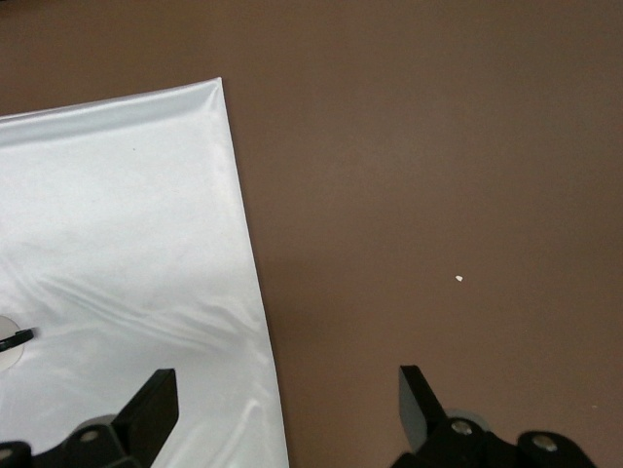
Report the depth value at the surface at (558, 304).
22.5 in.
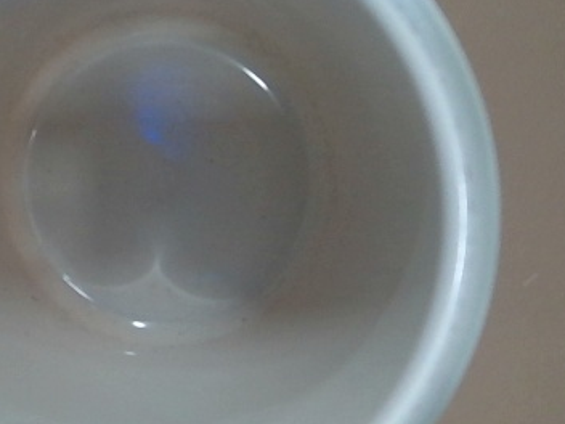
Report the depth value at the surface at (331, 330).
5.1 in.
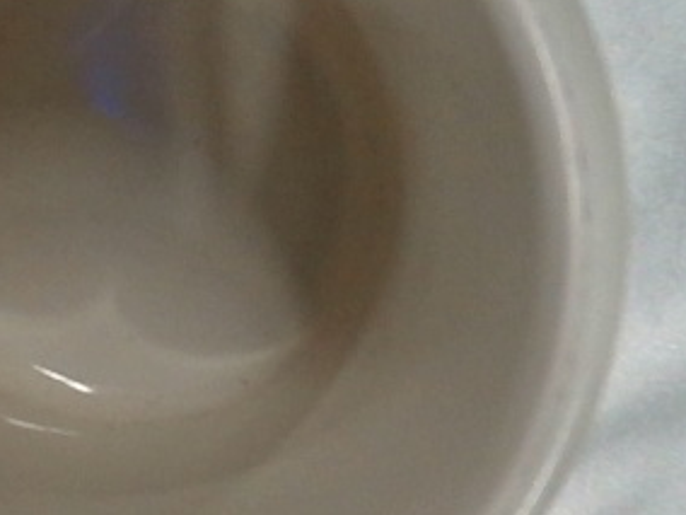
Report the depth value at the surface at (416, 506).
4.5 in.
